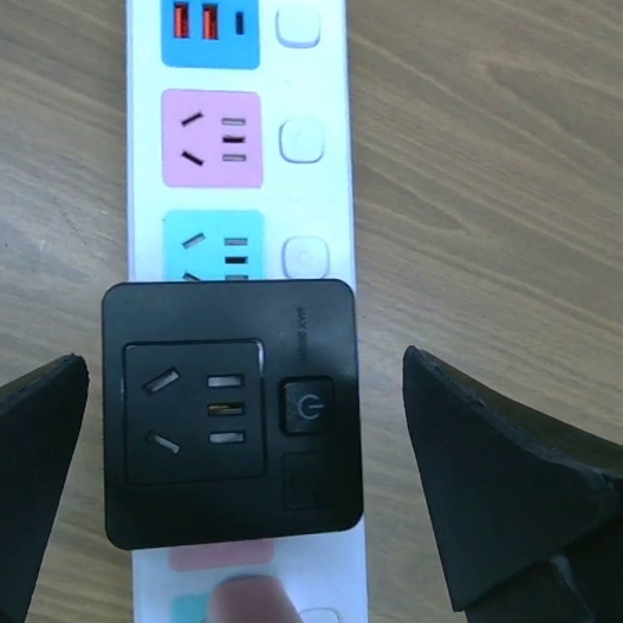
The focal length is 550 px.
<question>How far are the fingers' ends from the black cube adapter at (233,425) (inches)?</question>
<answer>Approx. 1.1 inches</answer>
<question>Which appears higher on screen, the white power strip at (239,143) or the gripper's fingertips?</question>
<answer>The white power strip at (239,143)</answer>
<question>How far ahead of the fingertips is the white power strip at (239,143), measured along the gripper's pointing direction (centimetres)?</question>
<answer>Approx. 7.8 centimetres</answer>
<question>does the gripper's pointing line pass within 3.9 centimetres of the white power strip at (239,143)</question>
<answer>Yes</answer>
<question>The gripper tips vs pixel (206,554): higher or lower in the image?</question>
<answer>Higher</answer>
